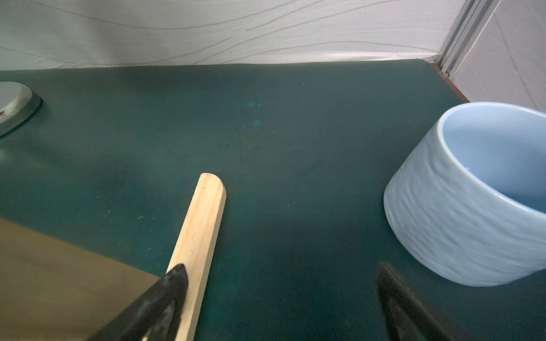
From the viewpoint of this photo, the light blue mug at (472, 191) is 11 centimetres away.
The direct distance between the light blue mug at (472, 191) and the spot at (128, 106) works out to 44 centimetres.
Depth-wise, of the spot at (297, 179) and the spot at (80, 155), the nearer is the spot at (297, 179).
